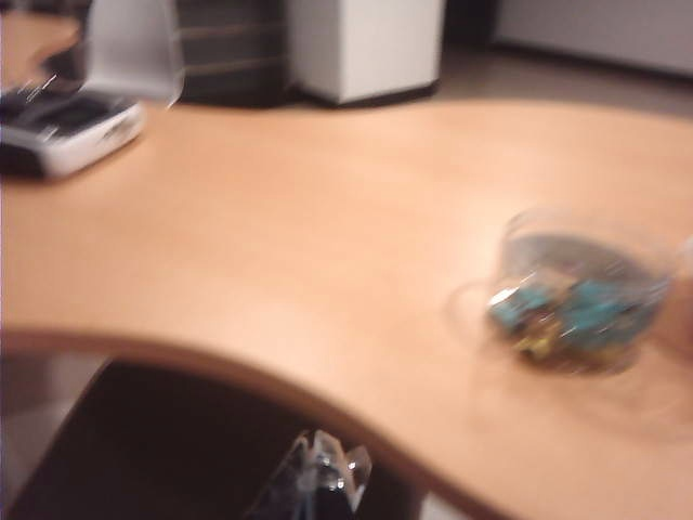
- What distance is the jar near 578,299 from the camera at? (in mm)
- 284 mm
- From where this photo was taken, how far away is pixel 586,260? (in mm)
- 353 mm
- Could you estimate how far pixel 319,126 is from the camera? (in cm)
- 69.3 cm
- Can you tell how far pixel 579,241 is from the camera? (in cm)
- 35.2 cm
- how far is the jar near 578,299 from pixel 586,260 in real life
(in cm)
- 8.2 cm
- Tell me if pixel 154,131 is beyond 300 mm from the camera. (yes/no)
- Yes
